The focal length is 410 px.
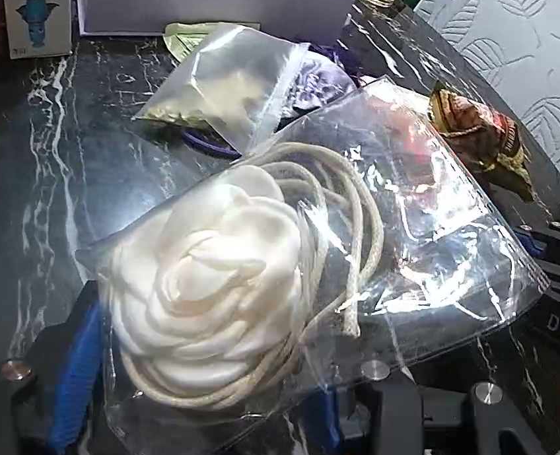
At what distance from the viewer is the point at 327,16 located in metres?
0.31

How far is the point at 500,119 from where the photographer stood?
10.54 inches

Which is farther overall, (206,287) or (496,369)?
(496,369)

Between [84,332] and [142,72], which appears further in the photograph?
[142,72]

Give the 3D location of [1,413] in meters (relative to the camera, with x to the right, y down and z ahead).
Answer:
(-0.050, 0.038, 0.058)

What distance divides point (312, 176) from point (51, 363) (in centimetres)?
8.0

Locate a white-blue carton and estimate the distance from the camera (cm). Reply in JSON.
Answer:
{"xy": [37, 4], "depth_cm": 17.8}

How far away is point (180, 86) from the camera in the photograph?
0.20 metres

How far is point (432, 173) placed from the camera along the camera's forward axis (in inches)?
4.03

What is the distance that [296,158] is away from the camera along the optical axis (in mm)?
112

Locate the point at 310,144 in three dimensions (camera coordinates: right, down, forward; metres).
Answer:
(0.009, -0.024, 0.116)

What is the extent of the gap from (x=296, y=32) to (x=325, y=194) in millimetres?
258

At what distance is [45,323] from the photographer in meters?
0.13

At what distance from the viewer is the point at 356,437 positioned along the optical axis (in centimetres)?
7.5

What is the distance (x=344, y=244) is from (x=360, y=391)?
0.113 feet

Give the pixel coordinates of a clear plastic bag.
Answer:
(298, 269)

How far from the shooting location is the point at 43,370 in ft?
0.25

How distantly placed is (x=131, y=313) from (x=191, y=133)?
0.440ft
